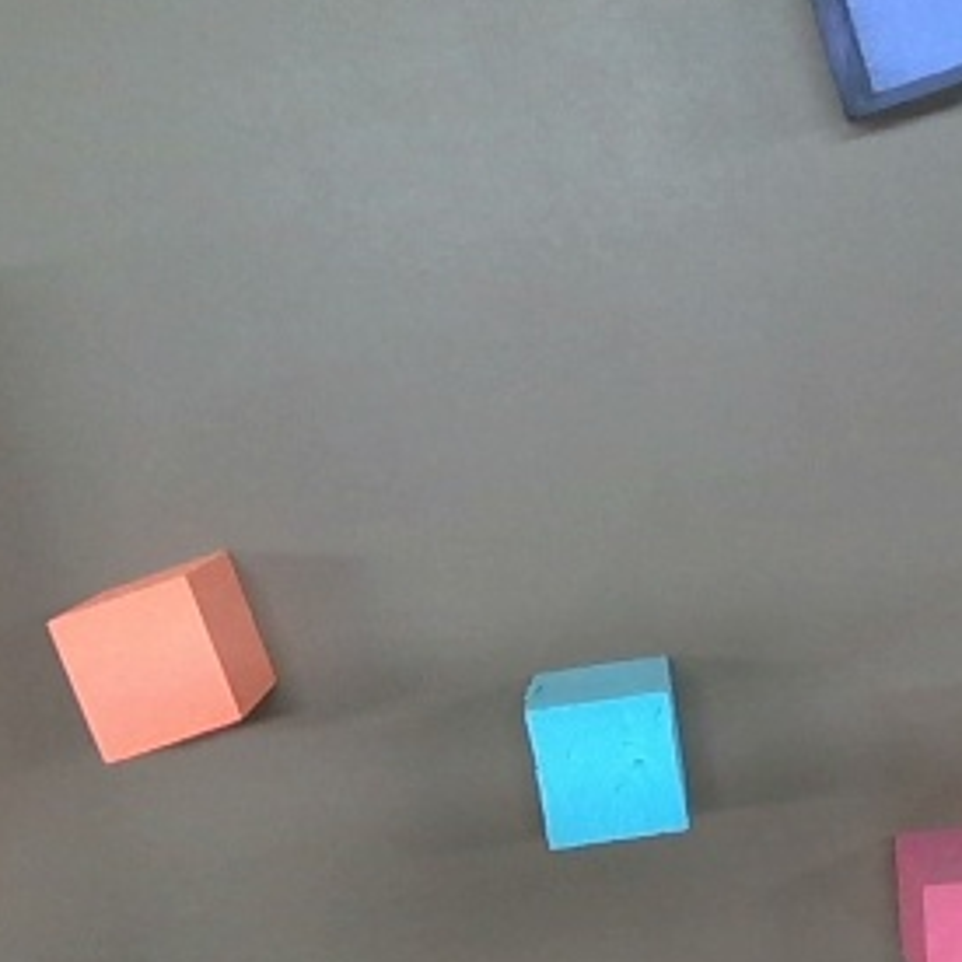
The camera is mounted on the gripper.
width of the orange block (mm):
75
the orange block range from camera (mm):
533
